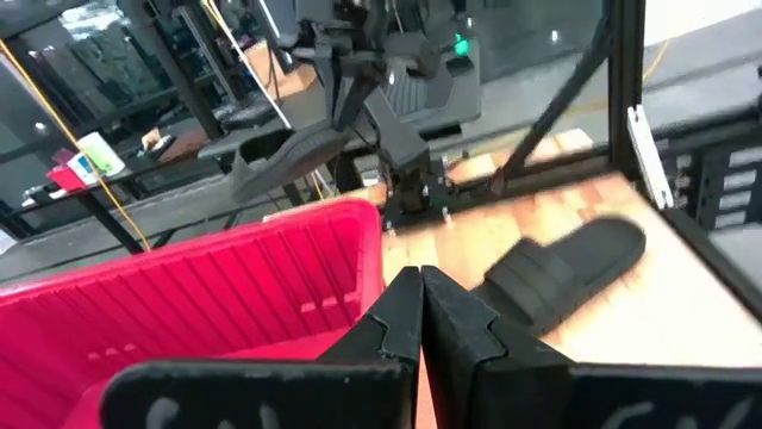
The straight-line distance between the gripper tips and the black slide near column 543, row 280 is 40.4 cm.
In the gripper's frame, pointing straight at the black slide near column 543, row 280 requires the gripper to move down.
